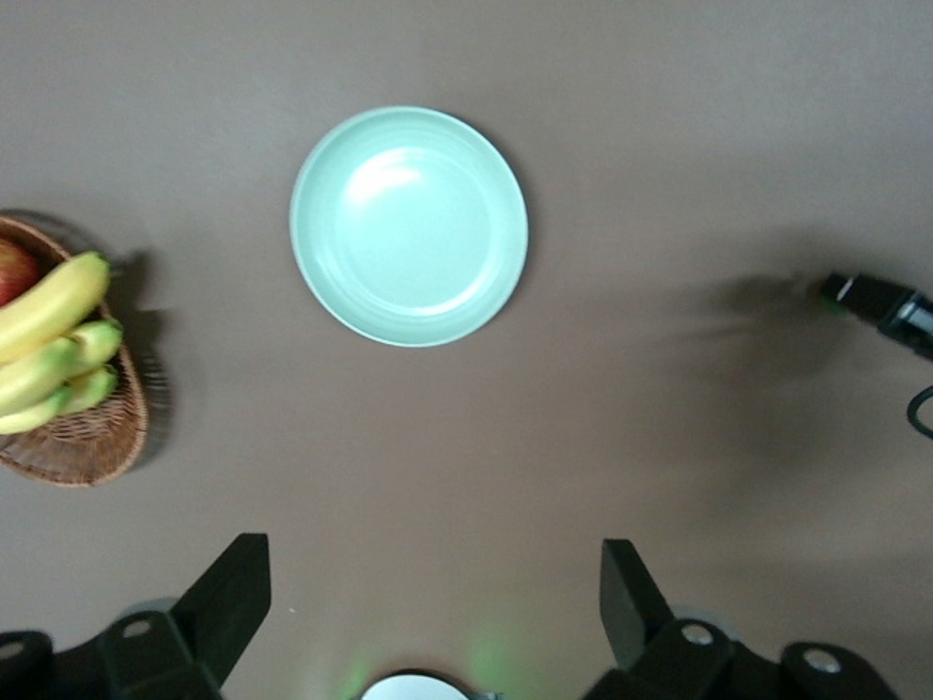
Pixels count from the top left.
To look directly at the apple, should a person facing the camera head-on turn right or left? right
If the image were rotated by four quarter turns, would the apple sit on the right or left? left
